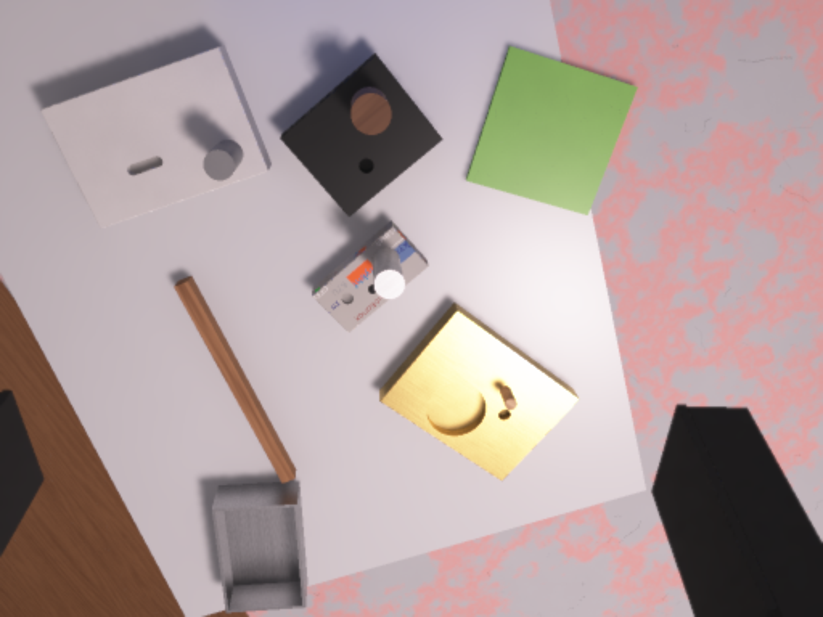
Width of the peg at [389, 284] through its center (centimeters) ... 1.7
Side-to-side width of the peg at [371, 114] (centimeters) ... 2.1
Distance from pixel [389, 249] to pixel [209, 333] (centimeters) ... 12.9
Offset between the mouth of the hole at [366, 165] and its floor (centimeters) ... 1.2
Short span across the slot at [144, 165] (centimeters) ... 0.6
